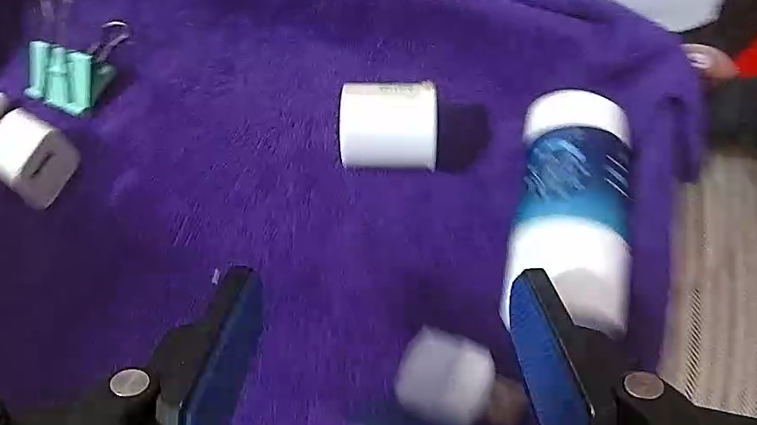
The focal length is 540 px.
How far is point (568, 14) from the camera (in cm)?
18.9
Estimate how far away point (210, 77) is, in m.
0.218
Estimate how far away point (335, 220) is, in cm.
18.2
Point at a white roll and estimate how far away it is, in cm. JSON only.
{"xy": [387, 124], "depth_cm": 17.4}
